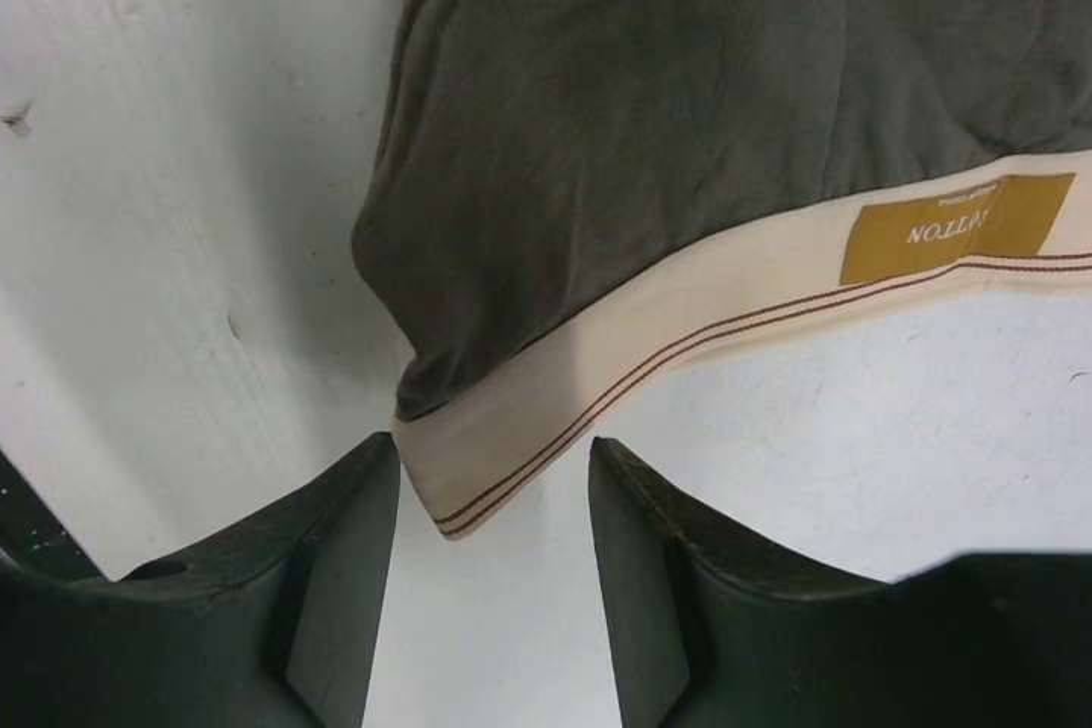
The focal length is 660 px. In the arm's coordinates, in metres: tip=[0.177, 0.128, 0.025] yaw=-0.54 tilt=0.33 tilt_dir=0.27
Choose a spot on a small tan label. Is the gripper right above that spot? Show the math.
Small tan label: at (913, 235)
Going straight down, the gripper lands at: (491, 443)
Gap right in the picture ≈ 0.109 m
Gap up in the picture ≈ 0.034 m
Picture right, in the arm's axes = (cos(yaw), sin(yaw)) = (cos(-0.54), sin(-0.54)) = (0.858, -0.514)
Picture up, in the arm's axes = (-sin(yaw), cos(yaw)) = (0.514, 0.858)
Move = gap right × picture right + gap up × picture up = 0.109 × (0.858, -0.514) + 0.034 × (0.514, 0.858) = (0.111, -0.027) m
Goal = tip + move = (0.177, 0.128) + (0.111, -0.027) = (0.288, 0.101) m
Distance to move = √(0.111² + (-0.027)²) = 0.114 m
Lined up (within 0.02 m)? 0.114 ≥ 0.02, so no
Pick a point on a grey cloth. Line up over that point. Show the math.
Grey cloth: at (610, 128)
Going straight down, the gripper lands at: (491, 443)
Gap right in the picture ≈ 0.025 m
Gap up in the picture ≈ 0.065 m
Picture right, in the arm's axes = (cos(yaw), sin(yaw)) = (cos(-0.54), sin(-0.54)) = (0.858, -0.514)
Picture up, in the arm's axes = (-sin(yaw), cos(yaw)) = (0.514, 0.858)
Move = gap right × picture right + gap up × picture up = 0.025 × (0.858, -0.514) + 0.065 × (0.514, 0.858) = (0.055, 0.043) m
Goal = tip + move = (0.177, 0.128) + (0.055, 0.043) = (0.232, 0.171) m
Distance to move = √(0.055² + 0.043²) = 0.070 m
Lined up before the move (within 0.02 m)? 0.070 ≥ 0.02, so no
